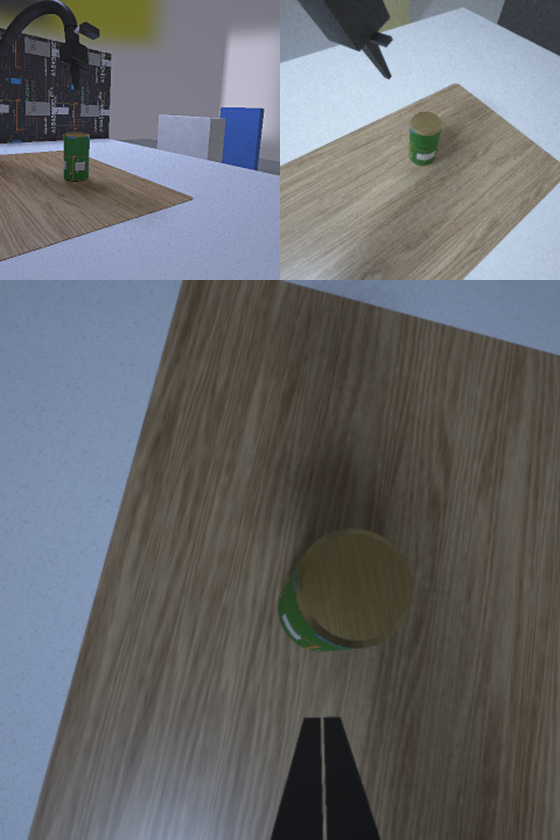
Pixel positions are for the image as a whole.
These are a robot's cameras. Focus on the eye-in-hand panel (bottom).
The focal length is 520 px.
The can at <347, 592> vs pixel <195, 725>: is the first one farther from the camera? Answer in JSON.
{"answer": false}
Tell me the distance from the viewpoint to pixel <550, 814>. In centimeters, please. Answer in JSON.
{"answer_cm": 37.9}
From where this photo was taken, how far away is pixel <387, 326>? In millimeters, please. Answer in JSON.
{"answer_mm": 446}
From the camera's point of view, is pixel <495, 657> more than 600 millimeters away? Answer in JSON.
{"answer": false}
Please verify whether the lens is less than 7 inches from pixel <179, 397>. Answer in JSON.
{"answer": false}
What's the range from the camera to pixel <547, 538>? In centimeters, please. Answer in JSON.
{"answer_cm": 42.1}
